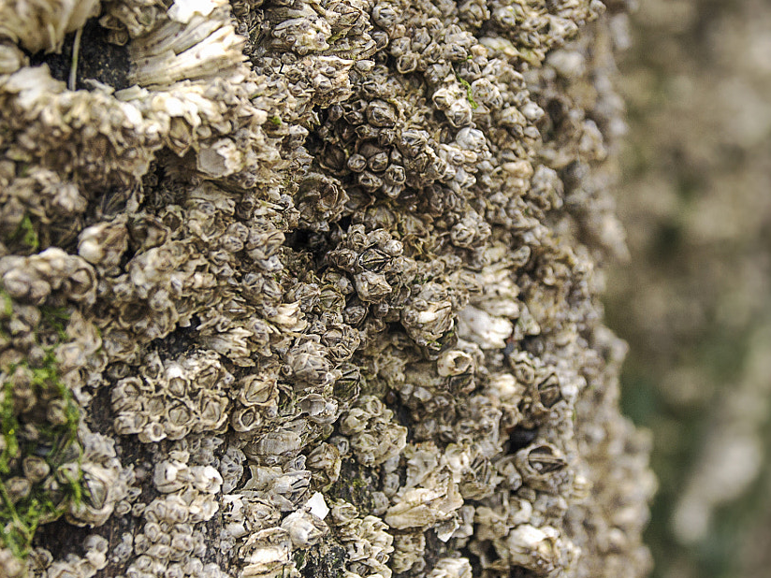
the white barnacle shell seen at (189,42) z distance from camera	7.1 inches
